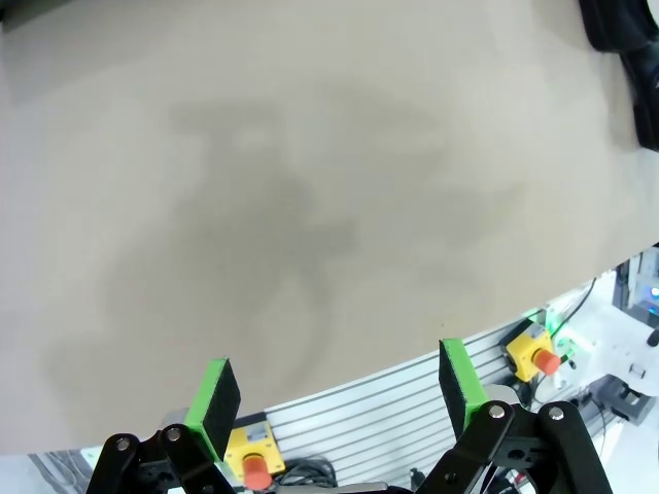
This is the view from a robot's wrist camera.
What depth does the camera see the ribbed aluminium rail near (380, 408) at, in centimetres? Around 56.2 cm.
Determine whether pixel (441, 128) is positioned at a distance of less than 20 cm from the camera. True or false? False.
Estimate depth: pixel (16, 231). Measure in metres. Around 0.229 m.
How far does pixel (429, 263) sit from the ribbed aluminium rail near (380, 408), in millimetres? Around 322 mm.
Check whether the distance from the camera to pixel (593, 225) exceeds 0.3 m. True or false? True.
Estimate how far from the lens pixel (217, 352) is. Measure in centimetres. Around 31.0 cm.
